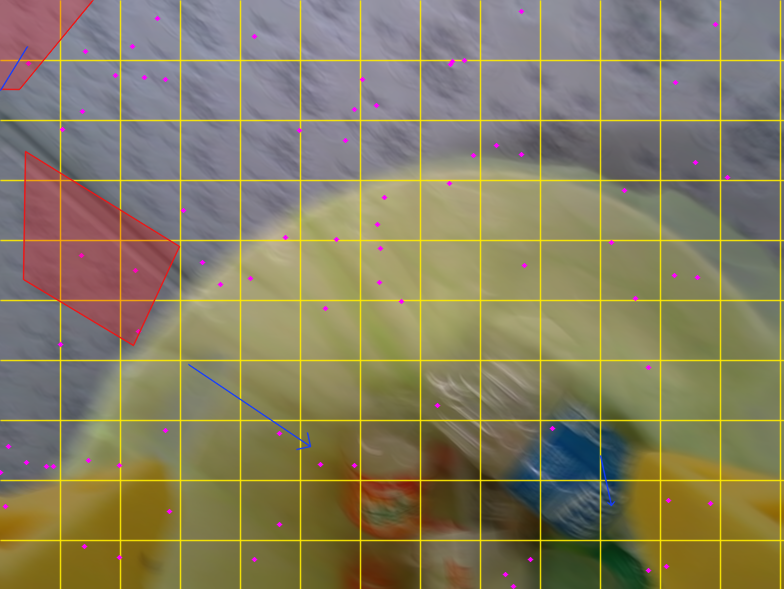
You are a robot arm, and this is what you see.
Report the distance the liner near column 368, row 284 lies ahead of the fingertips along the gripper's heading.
0.188 meters or so.
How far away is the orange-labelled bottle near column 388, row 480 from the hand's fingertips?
About 0.230 meters from the orange-labelled bottle near column 388, row 480.
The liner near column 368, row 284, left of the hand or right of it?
The liner near column 368, row 284? left.
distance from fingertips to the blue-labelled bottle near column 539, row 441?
The fingertips are 0.197 meters from the blue-labelled bottle near column 539, row 441.
